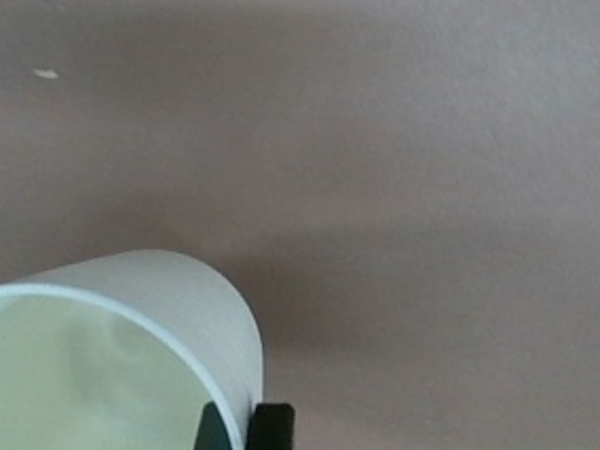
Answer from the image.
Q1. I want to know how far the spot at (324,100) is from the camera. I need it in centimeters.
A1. 24.8

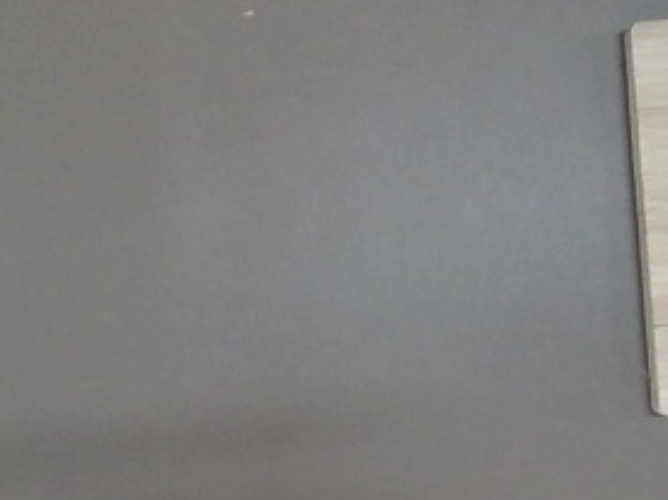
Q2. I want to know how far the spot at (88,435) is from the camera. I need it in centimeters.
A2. 59.0

